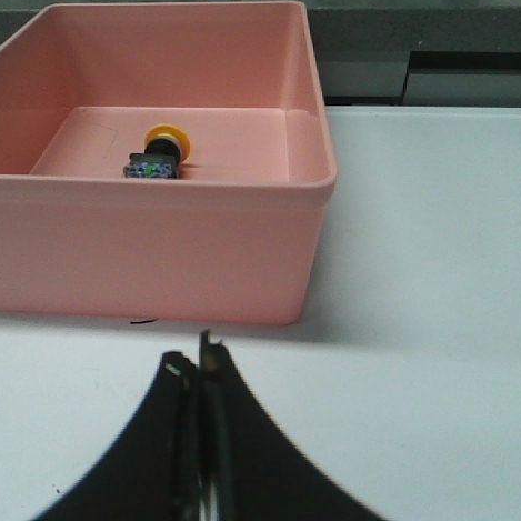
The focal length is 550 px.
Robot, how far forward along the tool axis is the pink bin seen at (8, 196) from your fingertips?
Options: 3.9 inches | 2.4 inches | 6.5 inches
6.5 inches

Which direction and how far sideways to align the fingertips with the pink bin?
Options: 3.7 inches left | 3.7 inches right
3.7 inches left

